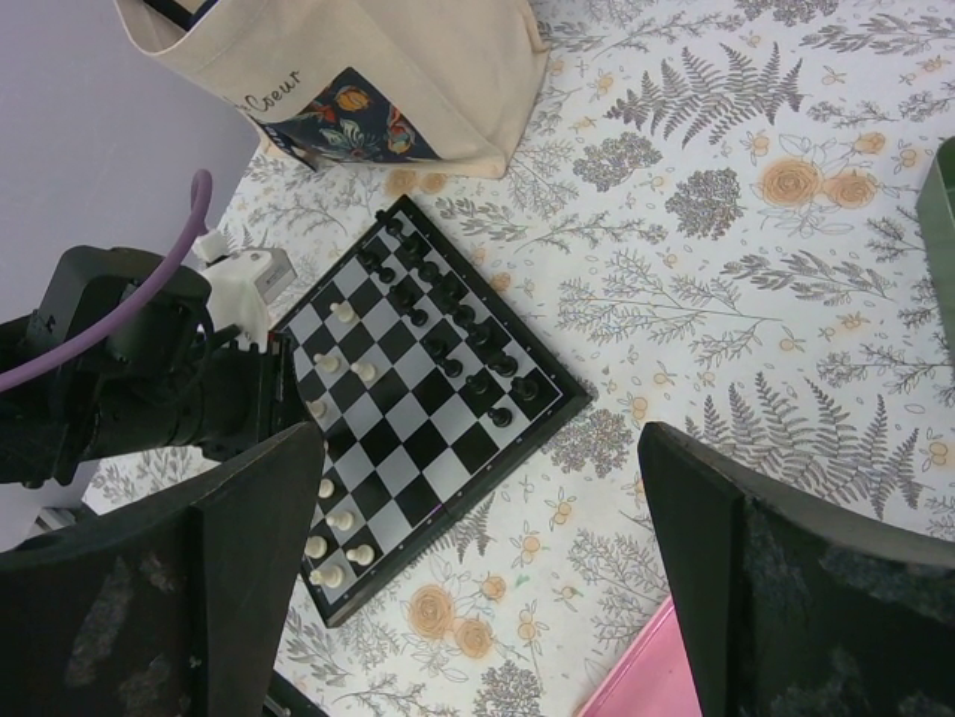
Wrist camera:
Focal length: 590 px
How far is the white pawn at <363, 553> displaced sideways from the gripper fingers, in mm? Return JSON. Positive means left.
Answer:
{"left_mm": 95}
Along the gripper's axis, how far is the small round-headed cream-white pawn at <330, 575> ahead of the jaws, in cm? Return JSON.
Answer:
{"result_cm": 9.6}
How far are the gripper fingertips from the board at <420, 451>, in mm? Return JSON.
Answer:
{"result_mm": 339}
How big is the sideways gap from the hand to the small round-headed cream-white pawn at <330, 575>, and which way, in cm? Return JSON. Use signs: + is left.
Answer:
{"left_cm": 12.4}
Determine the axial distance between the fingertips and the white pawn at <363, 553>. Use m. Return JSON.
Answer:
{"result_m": 0.107}
